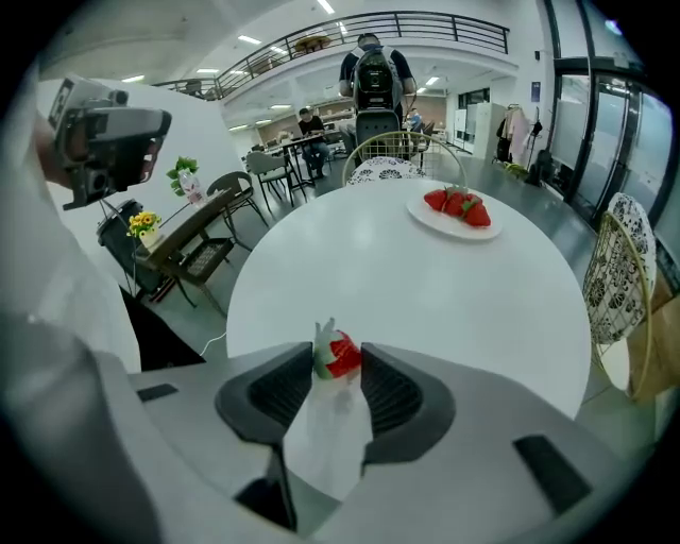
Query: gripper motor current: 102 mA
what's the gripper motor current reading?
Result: The gripper motor current is 102 mA.
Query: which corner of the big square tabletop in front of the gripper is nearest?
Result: The tabletop in front of the gripper is round, so it has no corners.
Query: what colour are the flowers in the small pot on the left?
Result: The flowers are yellow.
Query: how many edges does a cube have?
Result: A cube has 12 edges.
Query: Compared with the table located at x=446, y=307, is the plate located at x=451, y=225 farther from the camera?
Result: Yes.
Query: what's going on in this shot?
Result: A gripper is holding a strawberry over a round white table with more strawberries on a plate, in a large indoor space with chairs and people in the background.
